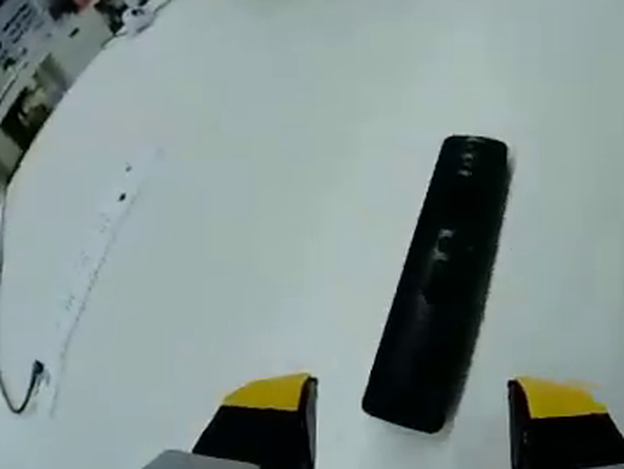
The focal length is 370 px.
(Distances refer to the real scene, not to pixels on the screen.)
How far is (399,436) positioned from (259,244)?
13.8cm

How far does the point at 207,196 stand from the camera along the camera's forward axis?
0.902ft

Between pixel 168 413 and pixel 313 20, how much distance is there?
364mm

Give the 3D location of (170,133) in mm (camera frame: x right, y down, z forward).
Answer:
(-146, -93, 343)

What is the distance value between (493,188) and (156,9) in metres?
0.789

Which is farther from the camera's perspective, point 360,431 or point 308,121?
point 308,121

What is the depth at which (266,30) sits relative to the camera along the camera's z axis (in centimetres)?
36.3

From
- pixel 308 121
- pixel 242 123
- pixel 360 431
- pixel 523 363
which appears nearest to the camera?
pixel 523 363

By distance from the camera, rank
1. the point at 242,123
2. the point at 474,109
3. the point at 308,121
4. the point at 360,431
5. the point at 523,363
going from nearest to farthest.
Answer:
the point at 523,363
the point at 360,431
the point at 474,109
the point at 308,121
the point at 242,123

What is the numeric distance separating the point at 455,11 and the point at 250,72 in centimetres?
19.7

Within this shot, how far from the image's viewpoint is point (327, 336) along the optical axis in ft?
0.617

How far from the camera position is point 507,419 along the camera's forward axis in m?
0.133

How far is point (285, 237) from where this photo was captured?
22.6 centimetres

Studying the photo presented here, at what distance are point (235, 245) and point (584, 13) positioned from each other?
0.329m

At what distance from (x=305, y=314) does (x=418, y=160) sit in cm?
11.0

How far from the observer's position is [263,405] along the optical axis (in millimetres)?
92

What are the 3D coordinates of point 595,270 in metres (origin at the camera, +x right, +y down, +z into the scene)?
(0.132, 0.021, 0.139)

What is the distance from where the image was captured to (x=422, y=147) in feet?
0.693

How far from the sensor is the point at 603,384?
0.117 meters

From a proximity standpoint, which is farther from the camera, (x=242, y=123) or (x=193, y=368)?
(x=242, y=123)

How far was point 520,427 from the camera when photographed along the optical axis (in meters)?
0.073

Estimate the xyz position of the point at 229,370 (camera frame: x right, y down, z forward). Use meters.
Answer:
(-0.052, 0.079, 0.205)

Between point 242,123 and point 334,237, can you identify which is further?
point 242,123
